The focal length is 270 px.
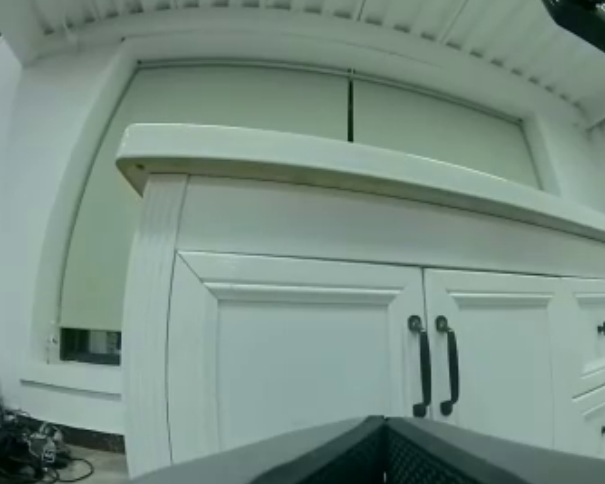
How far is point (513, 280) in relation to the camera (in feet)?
1.051

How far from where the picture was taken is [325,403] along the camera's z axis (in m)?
0.251

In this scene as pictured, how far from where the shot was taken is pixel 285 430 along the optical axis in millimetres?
239

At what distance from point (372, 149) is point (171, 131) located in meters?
0.229

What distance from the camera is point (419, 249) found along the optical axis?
31.9 centimetres

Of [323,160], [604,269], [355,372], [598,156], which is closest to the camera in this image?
[355,372]

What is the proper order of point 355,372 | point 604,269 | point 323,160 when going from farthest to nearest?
1. point 604,269
2. point 323,160
3. point 355,372

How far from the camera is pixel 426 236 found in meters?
0.326

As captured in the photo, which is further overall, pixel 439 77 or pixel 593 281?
pixel 439 77

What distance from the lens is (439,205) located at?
1.128 ft

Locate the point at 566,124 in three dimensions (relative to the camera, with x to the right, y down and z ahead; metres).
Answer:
(2.540, -1.350, 1.899)

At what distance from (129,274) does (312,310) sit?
193 mm

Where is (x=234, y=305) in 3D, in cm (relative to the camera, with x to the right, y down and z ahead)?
(-7.0, 6.3, 28.0)

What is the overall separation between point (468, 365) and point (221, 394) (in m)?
0.288

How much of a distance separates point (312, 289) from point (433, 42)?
258.3 centimetres

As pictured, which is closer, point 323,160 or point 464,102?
point 323,160

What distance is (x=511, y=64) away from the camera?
71.87 inches

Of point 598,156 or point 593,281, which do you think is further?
point 598,156

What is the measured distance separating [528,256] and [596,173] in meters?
2.938

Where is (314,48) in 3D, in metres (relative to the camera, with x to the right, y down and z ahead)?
(0.020, -1.447, 1.899)

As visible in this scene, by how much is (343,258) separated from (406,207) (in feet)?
0.370

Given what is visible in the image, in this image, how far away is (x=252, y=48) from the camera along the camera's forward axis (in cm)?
192.7

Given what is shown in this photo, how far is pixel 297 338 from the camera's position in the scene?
0.274 meters
